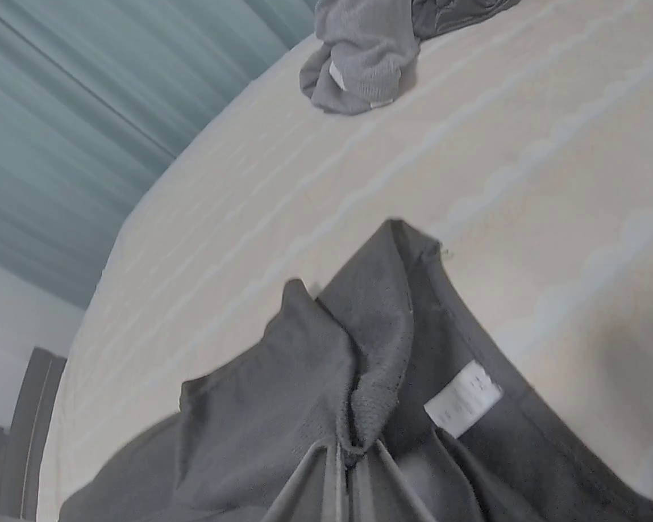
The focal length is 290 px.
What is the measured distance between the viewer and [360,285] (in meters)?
0.16

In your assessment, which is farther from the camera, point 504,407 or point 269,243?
point 269,243

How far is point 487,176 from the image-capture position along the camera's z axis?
6.36 inches

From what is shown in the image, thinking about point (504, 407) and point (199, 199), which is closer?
point (504, 407)

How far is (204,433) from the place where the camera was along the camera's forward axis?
6.92 inches

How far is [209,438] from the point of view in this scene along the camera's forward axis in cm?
17.0

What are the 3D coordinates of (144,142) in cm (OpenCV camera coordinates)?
(-93.3, -62.1, 133.6)

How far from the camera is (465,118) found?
0.655ft

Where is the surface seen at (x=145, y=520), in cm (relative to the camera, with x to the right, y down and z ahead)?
(-15.2, 20.7, 16.4)

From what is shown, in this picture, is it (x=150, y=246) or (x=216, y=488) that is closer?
(x=216, y=488)

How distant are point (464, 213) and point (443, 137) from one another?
79 mm

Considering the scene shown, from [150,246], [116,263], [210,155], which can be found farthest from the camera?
[116,263]

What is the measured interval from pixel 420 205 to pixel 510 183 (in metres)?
0.06

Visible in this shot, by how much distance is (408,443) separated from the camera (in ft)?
0.33

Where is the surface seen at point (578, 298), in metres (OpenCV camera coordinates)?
(0.107, 0.014, 0.100)

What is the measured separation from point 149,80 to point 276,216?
141.8cm

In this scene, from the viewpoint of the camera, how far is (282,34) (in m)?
1.16

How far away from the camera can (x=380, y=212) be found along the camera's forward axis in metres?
0.20

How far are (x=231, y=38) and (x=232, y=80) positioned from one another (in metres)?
0.20

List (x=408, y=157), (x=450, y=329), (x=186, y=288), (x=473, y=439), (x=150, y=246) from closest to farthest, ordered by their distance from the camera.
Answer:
(x=473, y=439), (x=450, y=329), (x=408, y=157), (x=186, y=288), (x=150, y=246)

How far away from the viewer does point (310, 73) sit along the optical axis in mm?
400

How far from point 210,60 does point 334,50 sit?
1236 mm

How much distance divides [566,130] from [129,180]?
72.45 inches
